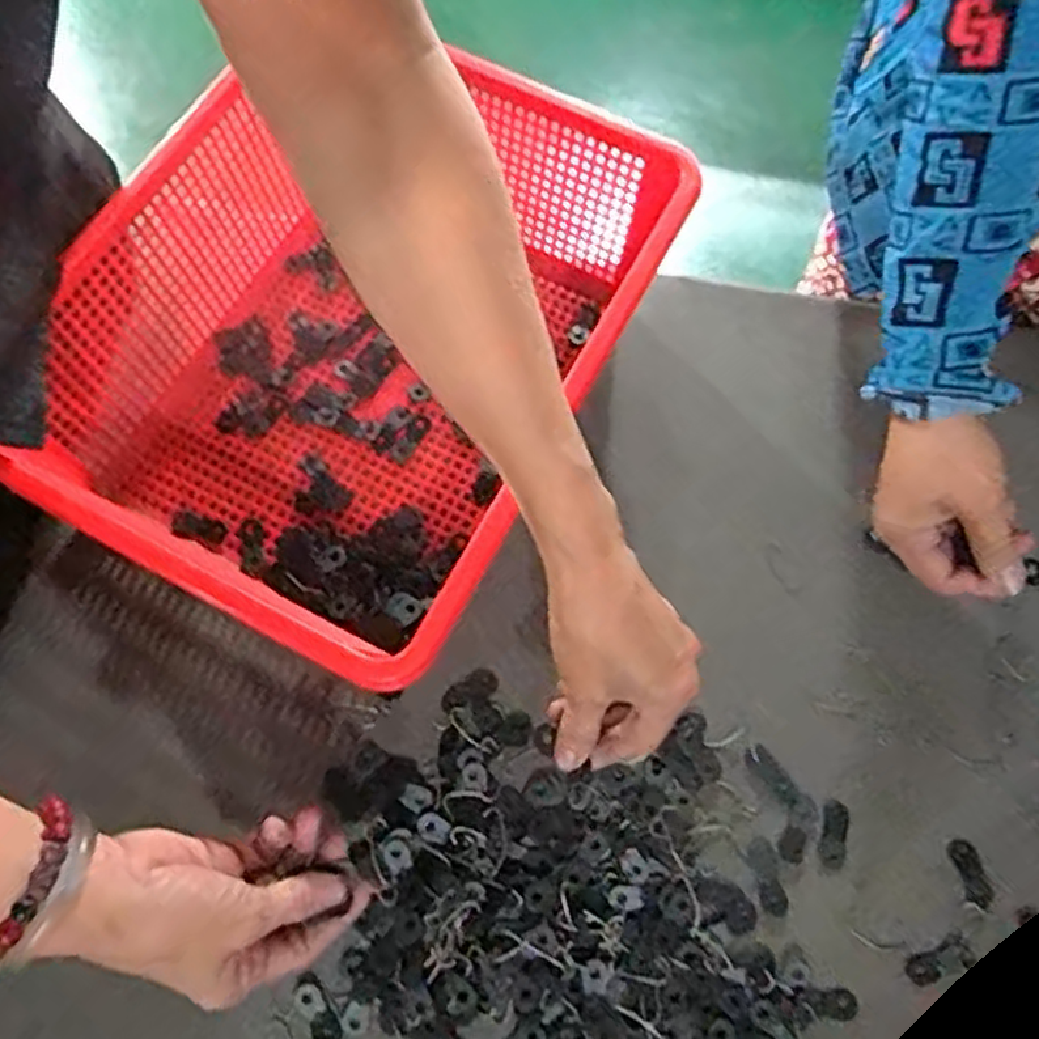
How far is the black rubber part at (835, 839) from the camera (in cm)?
52.1
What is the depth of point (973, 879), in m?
0.513
